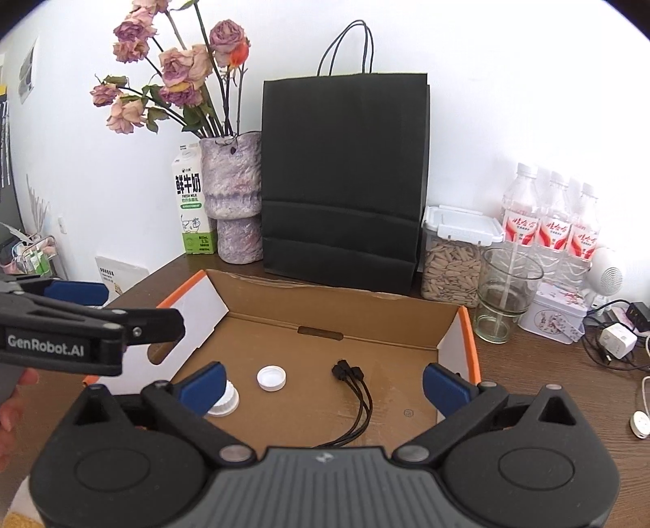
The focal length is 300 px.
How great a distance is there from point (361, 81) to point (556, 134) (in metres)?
0.327

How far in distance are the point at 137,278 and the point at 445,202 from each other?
3.332 feet

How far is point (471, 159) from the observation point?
1.377 ft

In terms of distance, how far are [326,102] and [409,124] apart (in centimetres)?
12.7

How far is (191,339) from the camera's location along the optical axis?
344 millimetres

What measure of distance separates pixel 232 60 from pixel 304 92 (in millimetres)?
131

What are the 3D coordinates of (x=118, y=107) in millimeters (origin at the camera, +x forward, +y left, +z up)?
(345, 352, 314)

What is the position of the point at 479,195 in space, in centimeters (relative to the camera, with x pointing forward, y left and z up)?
(44.3, -25.7, 16.4)

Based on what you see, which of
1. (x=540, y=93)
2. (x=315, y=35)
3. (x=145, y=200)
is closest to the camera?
(x=540, y=93)

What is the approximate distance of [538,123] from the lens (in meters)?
0.338

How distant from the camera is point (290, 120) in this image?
0.399 metres

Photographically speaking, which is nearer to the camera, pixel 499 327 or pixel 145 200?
pixel 499 327

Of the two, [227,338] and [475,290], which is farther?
[475,290]

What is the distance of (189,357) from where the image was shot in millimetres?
342

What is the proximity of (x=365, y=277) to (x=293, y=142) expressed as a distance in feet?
0.780

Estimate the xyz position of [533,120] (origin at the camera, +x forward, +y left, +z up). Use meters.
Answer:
(0.339, -0.329, 0.276)

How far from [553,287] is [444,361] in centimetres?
23.9

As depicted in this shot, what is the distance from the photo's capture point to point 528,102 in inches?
12.91

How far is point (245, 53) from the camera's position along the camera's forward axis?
0.267 metres

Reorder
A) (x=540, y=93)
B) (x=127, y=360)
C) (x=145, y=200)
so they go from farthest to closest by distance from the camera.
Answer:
(x=145, y=200)
(x=540, y=93)
(x=127, y=360)

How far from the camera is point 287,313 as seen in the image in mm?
389

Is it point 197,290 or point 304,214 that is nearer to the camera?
point 197,290

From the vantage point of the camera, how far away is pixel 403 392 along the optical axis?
0.303m
